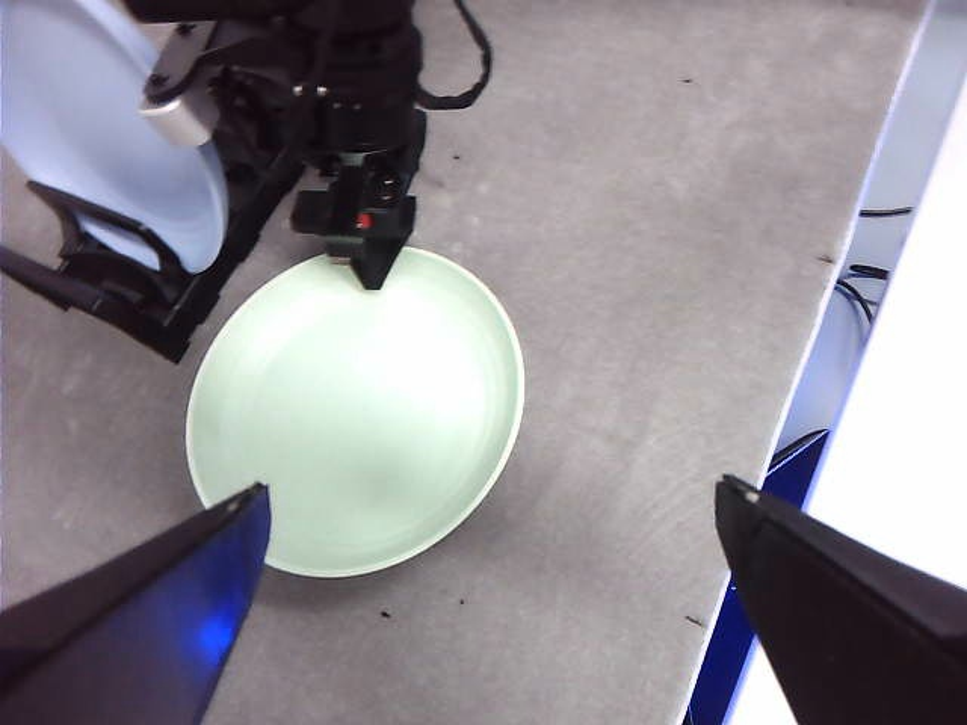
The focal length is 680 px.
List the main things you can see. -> I can see a pale green plate, a pale blue dish-like object, a black robotic gripper, black cables, a grey surface, and two dark gripper fingers at the edges.
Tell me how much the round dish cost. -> I can't tell from the photo how much the dish cost.
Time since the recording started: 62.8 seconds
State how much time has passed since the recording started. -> 62.8 seconds
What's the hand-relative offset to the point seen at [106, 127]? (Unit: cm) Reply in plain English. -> Seen from the gripper's frame, the fingertips reach the point seen at [106, 127] by moving 24.1 cm to the left, 5.9 cm up and 33.6 cm forward.
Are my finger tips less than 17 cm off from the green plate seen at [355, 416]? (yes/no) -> no
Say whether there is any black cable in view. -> Yes, there is black cable in view.
